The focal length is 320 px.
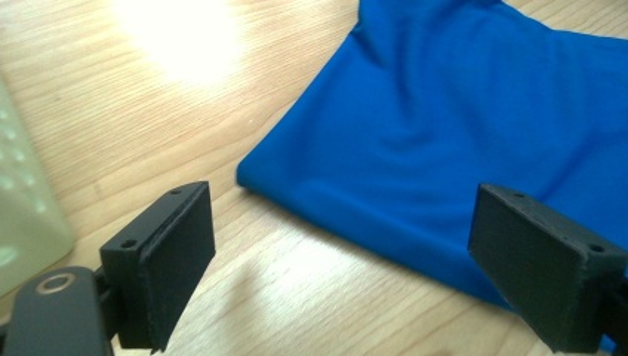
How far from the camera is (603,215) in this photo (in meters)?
0.129

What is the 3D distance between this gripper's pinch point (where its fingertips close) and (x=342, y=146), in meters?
0.046

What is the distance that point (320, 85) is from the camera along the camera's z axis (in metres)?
0.170

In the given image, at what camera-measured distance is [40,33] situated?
209mm

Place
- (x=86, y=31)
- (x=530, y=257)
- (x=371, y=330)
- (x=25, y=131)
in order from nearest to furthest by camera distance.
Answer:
(x=530, y=257) < (x=371, y=330) < (x=25, y=131) < (x=86, y=31)

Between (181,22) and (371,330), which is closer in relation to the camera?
(371,330)

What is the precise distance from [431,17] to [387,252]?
16.2 cm

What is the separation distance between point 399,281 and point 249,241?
6.1cm

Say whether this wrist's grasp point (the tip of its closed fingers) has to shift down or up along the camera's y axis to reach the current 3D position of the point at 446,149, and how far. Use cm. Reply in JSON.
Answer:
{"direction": "up", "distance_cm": 2.1}

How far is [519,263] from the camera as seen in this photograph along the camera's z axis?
7.3 cm

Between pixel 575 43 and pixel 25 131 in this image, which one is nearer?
pixel 25 131

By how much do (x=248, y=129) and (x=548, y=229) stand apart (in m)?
0.131

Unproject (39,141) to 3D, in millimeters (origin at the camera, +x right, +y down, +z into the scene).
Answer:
(-138, -18, 161)

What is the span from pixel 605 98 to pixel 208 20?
9.24 inches

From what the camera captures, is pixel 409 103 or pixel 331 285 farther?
pixel 409 103

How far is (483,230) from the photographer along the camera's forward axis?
85 millimetres

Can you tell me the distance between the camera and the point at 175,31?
20.8cm

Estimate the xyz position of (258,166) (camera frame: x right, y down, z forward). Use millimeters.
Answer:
(-23, -5, 134)

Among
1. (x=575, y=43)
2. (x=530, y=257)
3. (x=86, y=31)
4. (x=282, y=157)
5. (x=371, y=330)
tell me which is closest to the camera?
(x=530, y=257)

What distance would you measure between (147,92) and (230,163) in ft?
0.237

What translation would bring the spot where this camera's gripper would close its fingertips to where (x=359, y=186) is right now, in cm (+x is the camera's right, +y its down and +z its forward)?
(1.0, -0.4, 2.8)

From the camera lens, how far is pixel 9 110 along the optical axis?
15.8cm

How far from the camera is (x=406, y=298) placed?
118mm

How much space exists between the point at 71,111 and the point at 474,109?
0.697 ft

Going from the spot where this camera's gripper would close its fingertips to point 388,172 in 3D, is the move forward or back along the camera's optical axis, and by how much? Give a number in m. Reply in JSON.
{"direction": "forward", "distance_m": 0.032}

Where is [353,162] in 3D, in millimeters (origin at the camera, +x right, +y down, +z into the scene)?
(18, -7, 148)

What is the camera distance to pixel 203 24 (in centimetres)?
21.2
